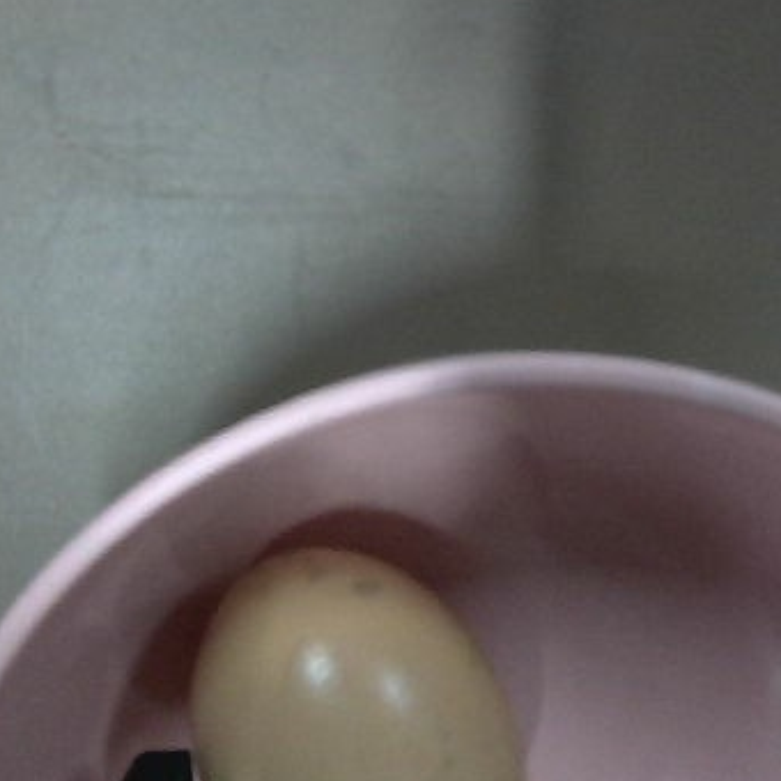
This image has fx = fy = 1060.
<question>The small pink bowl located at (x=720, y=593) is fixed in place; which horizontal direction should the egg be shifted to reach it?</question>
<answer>Right</answer>
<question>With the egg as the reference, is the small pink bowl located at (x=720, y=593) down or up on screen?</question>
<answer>Up</answer>
